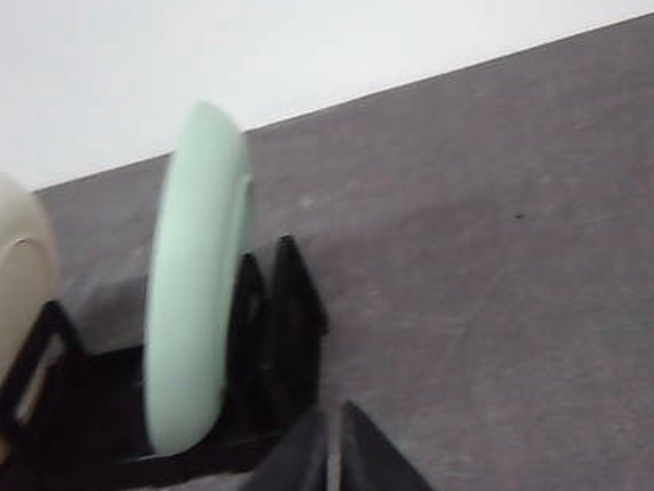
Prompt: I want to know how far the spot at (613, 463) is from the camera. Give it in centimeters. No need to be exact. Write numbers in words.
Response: thirty-four centimetres

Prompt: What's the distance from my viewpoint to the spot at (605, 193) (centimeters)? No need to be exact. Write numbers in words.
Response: fifty-one centimetres

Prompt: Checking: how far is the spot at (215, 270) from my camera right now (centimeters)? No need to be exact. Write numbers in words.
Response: thirty-three centimetres

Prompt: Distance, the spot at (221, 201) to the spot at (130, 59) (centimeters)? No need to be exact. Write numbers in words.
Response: forty-eight centimetres

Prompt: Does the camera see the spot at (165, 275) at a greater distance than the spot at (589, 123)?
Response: nope

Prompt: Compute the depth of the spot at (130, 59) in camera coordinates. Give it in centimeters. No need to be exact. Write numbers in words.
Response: seventy-six centimetres

